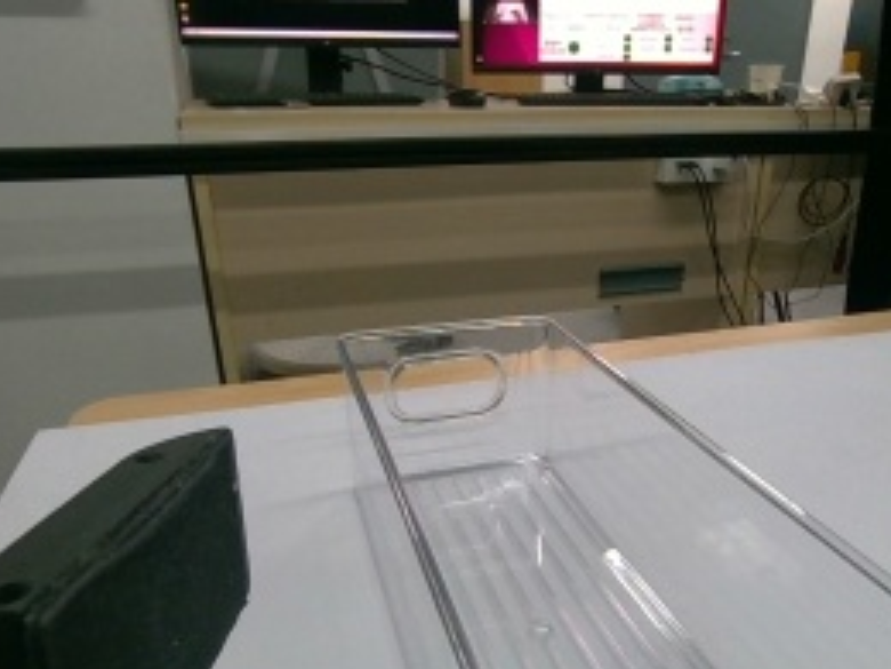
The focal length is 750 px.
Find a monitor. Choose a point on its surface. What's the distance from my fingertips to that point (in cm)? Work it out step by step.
Where the fingertips would meet: pixel (572, 459), depth: about 11.4 cm
Monitor: pixel (584, 39), depth: about 176.5 cm
Ahead = object depth - fingertip depth = 176.5 - 11.4 = 165.1 cm
Right of the fingertips: about 16.8 cm
Down from the fingertips: about -89.2 cm
Distance = sqrt(ahead^2 + right^2 + down^2) = sqrt(165.1^2 + 16.8^2 + (-89.2)^2) = 188.4 cm
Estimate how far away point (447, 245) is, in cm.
151.3
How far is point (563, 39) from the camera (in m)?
1.763
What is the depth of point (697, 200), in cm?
162.1
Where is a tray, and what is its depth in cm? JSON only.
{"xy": [680, 667], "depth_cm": 24.3}
